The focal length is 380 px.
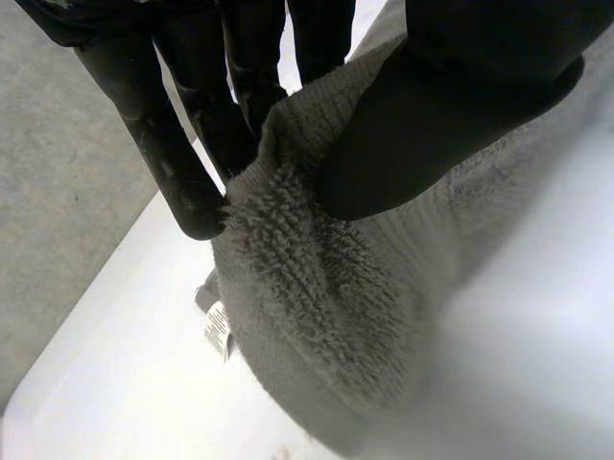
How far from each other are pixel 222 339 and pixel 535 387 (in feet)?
0.767

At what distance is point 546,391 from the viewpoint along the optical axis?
6.67 inches

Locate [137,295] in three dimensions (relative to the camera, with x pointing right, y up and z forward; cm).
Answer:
(-22.6, -8.3, 49.8)

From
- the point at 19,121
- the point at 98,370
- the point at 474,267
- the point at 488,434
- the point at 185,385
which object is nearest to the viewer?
the point at 488,434

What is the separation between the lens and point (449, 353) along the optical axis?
0.662ft

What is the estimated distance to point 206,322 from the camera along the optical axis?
351 mm

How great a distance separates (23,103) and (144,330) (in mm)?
424

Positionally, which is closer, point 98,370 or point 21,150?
point 98,370

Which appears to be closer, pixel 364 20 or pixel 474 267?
pixel 474 267

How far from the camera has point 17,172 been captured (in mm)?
581

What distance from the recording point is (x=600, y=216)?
0.196m

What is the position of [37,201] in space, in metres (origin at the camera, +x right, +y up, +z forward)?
(-0.437, 0.051, 0.603)

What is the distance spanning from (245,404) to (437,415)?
0.141m

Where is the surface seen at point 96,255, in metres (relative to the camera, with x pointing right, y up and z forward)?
(-0.377, -0.040, 0.667)

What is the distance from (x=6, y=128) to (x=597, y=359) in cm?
74.1

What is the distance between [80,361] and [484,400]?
0.512 meters

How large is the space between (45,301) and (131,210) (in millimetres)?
207

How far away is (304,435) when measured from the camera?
0.228 meters

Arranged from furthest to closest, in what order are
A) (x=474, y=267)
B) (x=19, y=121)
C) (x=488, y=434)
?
(x=19, y=121)
(x=474, y=267)
(x=488, y=434)

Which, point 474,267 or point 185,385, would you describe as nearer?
point 474,267

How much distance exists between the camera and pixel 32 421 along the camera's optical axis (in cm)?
49.5

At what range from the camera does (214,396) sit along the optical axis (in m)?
0.294

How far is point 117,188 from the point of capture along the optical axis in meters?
0.673
